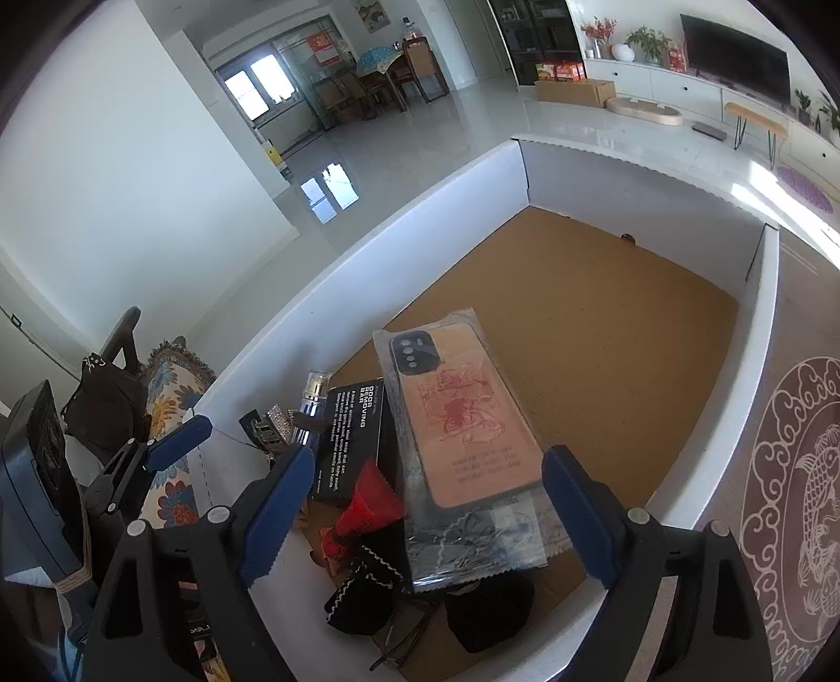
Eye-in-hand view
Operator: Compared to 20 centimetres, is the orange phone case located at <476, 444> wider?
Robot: no
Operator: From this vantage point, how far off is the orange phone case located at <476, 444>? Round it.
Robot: Roughly 9 inches.
